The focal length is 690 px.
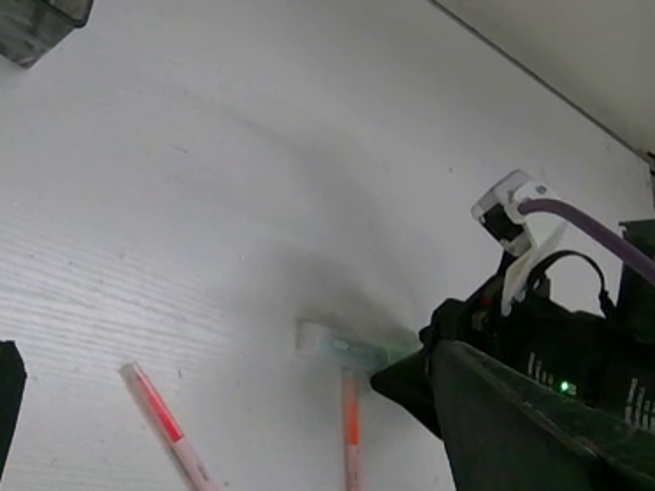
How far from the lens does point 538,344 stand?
42.0 cm

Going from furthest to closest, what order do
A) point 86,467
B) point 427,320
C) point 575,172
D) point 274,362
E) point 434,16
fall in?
point 575,172 → point 434,16 → point 427,320 → point 274,362 → point 86,467

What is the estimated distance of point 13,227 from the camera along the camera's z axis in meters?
0.358

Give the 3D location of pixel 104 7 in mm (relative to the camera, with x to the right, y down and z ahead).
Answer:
(-144, -154, 438)

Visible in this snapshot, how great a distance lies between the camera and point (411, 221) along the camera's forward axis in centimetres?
59.5

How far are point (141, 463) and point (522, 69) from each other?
2.052 feet

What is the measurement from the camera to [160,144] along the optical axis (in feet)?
1.445

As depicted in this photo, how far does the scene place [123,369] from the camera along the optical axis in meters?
0.381

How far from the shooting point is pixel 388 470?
0.501 metres

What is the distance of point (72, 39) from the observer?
16.36 inches

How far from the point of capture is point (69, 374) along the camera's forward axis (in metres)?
0.358

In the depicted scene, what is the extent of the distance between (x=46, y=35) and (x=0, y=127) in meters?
0.057

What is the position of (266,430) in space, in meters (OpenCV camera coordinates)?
(-0.040, 0.120, 0.437)

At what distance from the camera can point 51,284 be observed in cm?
36.4

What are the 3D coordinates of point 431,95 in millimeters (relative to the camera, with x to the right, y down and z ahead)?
(95, -140, 666)

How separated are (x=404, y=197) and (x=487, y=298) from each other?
0.609 feet

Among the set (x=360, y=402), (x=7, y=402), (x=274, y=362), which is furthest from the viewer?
(x=360, y=402)

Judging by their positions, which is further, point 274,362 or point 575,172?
point 575,172

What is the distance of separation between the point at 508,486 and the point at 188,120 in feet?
1.281

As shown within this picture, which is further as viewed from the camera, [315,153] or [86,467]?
[315,153]

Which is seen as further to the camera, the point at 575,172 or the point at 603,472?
the point at 575,172

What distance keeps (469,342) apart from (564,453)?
34.8cm

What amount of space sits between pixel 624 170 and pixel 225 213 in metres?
0.643
